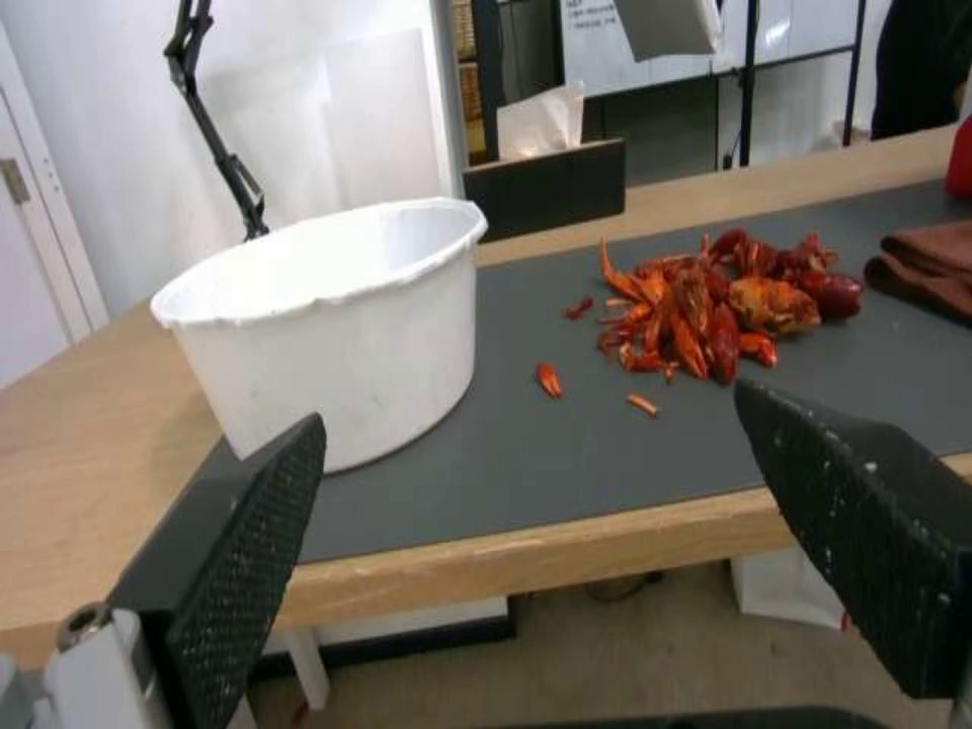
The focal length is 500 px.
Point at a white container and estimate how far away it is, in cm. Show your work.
Position in the image: (339, 317)
Opposite edges: (204, 391), (474, 286)
Apparent span = √((474 - 204)² + (391 - 286)²) = 290 px
Physical span ≈ 18.0 cm
Distance = focal length · physical span / apparent span = 500 · 18.0 / 290 = 31.0 cm
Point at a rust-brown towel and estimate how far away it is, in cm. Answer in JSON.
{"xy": [922, 264], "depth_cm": 39.0}
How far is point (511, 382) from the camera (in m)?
0.365
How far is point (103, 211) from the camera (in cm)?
85.5
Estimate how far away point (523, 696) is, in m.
1.036
